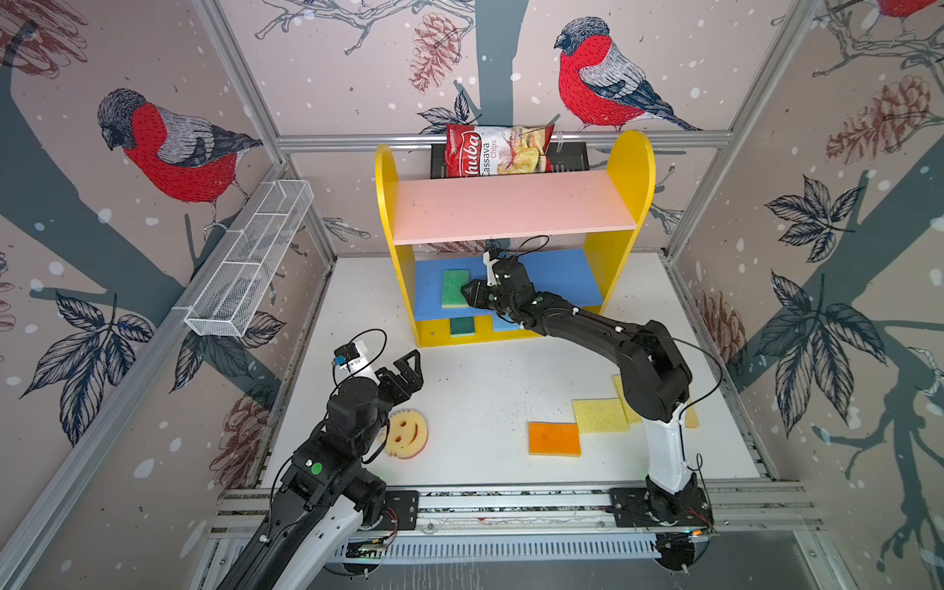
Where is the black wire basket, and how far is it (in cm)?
(566, 155), 95.0 cm
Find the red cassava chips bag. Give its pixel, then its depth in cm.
(472, 151), 88.3 cm
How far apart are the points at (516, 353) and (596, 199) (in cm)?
45.8
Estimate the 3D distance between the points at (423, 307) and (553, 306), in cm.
37.0
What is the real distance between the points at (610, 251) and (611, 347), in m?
0.29
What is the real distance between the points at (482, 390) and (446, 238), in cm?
42.9
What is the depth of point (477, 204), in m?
0.77
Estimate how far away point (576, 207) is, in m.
0.76
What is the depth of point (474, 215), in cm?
74.0
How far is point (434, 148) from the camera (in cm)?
91.9
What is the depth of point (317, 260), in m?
1.21
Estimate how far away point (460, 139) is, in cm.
88.3
